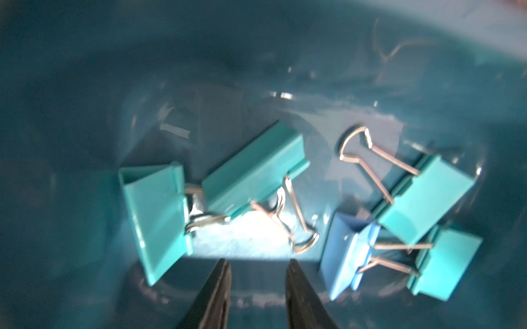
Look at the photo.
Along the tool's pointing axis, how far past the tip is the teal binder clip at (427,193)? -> 3.4cm
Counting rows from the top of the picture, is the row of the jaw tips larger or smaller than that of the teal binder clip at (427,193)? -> larger
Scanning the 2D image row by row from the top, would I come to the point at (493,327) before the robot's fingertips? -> no
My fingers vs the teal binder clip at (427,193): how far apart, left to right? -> 10.8cm to the right
